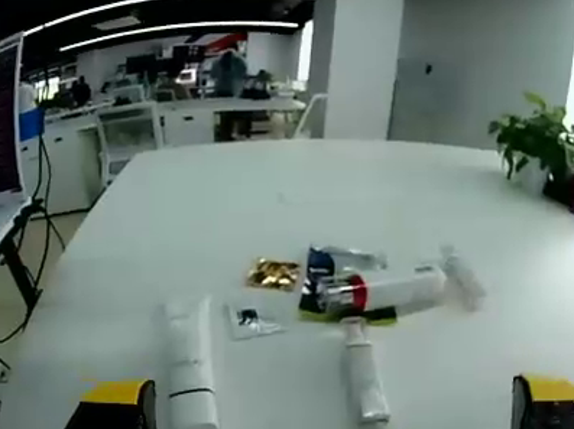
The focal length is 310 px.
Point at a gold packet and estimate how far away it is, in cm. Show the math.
Position in the image: (278, 275)
Edge pixels: (251, 271), (298, 278)
Size in pixels = √((298 − 251)² + (278 − 271)²) = 48 px
Physical size ≈ 6.7 cm
Depth = focal length × physical size / size in pixels = 310 × 6.7 / 48 = 43.3 cm
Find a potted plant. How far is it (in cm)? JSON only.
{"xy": [538, 148], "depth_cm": 81.0}
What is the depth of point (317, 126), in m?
2.887
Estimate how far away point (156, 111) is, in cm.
146.8
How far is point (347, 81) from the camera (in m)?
2.661
